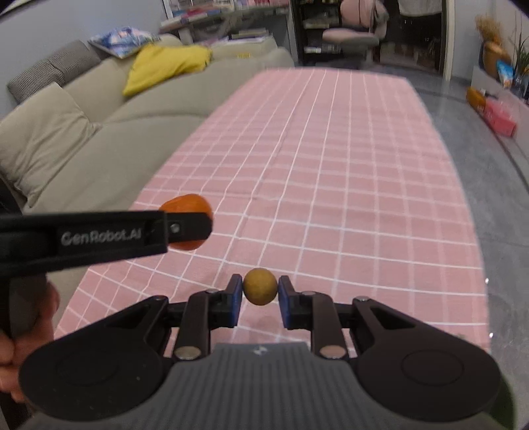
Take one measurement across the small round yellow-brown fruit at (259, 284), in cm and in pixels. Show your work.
Real span: about 2.2 cm
Endpoints: (259, 267), (261, 305)
Span in pixels = sqrt((261 - 259)^2 + (305 - 267)^2) = 38 px
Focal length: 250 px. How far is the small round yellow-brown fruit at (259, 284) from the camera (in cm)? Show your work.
Distance from the camera = focal length * real span / span in pixels = 250 * 2.2 / 38 = 14.5 cm
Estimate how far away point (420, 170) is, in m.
0.360
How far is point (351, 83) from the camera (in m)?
0.657
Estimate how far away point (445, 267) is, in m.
0.243
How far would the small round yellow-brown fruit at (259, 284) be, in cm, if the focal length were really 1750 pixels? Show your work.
Distance from the camera = focal length * real span / span in pixels = 1750 * 2.2 / 38 = 101.3 cm
